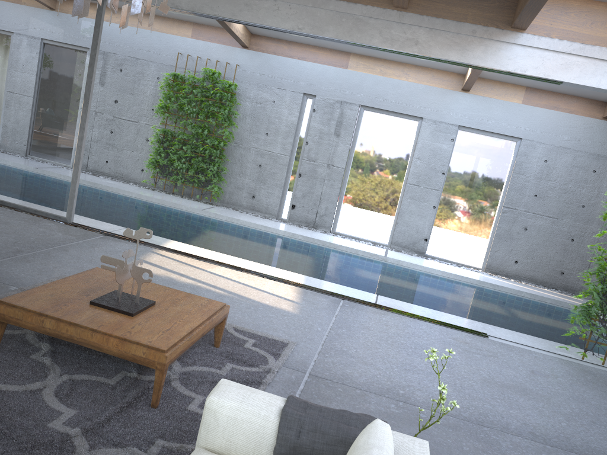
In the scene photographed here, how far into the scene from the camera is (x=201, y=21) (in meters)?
10.1

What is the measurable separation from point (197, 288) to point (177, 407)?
7.31ft

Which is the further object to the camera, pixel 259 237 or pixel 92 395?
pixel 259 237

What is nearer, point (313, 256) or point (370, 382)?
point (370, 382)

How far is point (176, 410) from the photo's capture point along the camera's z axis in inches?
116

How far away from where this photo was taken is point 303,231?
31.8 ft

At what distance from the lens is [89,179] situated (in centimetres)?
1015

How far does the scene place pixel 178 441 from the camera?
8.76ft

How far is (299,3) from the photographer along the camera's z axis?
18.2 ft

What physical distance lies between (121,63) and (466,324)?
841 centimetres

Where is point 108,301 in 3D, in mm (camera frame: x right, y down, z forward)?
(-1233, 469, 3317)

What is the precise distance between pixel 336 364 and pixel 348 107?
6.62 metres

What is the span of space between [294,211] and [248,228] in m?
1.35

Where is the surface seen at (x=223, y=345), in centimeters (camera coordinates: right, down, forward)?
(-60, 88, 395)

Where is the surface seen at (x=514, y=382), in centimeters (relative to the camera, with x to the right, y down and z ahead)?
(183, 134, 454)

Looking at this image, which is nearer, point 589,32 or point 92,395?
point 92,395

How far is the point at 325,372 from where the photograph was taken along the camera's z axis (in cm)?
389

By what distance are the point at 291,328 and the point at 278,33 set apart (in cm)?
668

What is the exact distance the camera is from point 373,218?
10.0 metres

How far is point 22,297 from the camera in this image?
10.3 feet

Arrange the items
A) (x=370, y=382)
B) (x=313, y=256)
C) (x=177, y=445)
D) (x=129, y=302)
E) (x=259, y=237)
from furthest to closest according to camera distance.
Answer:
(x=259, y=237) > (x=313, y=256) > (x=370, y=382) > (x=129, y=302) > (x=177, y=445)

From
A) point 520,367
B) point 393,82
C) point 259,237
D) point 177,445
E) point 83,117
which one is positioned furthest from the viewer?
point 393,82

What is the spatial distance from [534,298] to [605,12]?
16.1 feet
